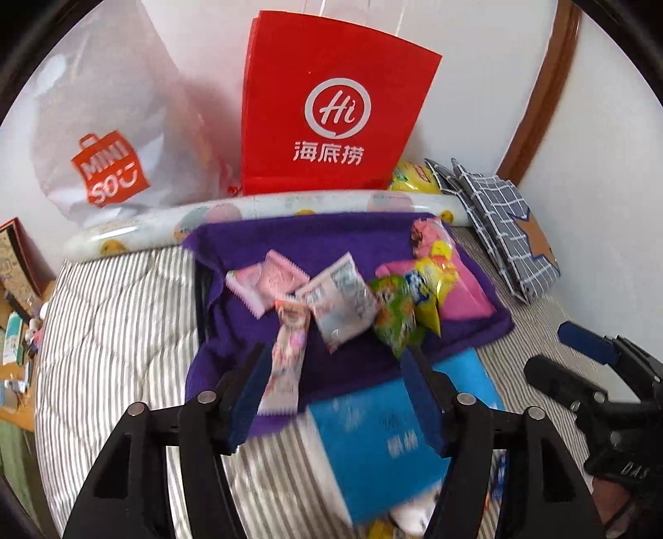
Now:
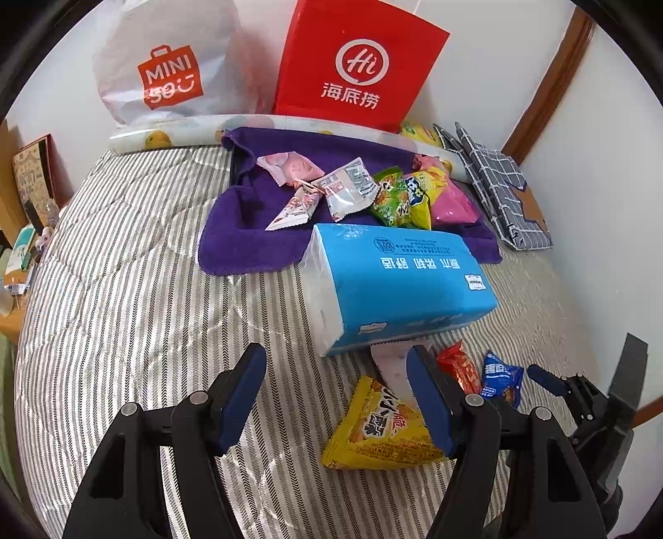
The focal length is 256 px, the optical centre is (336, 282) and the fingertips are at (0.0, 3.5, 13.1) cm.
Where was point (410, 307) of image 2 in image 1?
[420, 485]
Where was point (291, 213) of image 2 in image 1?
[277, 387]
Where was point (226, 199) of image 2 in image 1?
[199, 365]
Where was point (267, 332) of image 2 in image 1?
[278, 498]
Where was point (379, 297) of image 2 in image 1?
[387, 488]
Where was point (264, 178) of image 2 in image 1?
[238, 303]
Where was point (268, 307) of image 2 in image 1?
[274, 474]
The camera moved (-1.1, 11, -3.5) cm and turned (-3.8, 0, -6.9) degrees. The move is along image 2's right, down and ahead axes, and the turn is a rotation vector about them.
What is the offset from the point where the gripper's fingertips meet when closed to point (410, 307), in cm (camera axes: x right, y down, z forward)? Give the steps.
Match in image 1: (420, 485)
Lens distortion: too large to triangulate
Estimated depth ≈ 16.2 cm
Right of the camera ≈ 4.9 cm
Down from the camera ≈ 1.7 cm
From the fingertips = (right, down, depth) - fingertips = (4.9, 1.7, 16.2) - (0.0, 3.5, 13.1) = (4.9, -1.8, 3.1) cm
Between the fingers? no
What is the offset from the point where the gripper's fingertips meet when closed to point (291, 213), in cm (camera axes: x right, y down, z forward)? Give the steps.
Match in image 1: (277, 387)
Lens distortion: small
With the camera's turn undone = (277, 387) rotated by (3.8, 0, 6.9) degrees = (267, 360)
Disparity in y = 360 - 213 = 147 px
Pixels from centre = 360 - 282 = 78 px
Depth = (focal length · move down - pixels from centre · move ahead) / disparity = (256 · 11 - 78 · (-3.5)) / 147 = (2816 - (-273)) / 147 = 3089 / 147 = 21.0 cm
Right of the camera ≈ -3.9 cm
Down from the camera ≈ -5.9 cm
From the fingertips = (right, down, depth) - fingertips = (-3.9, -5.9, 21.0) - (0.0, 3.5, 13.1) = (-3.9, -9.4, 7.9) cm
Between the fingers? no
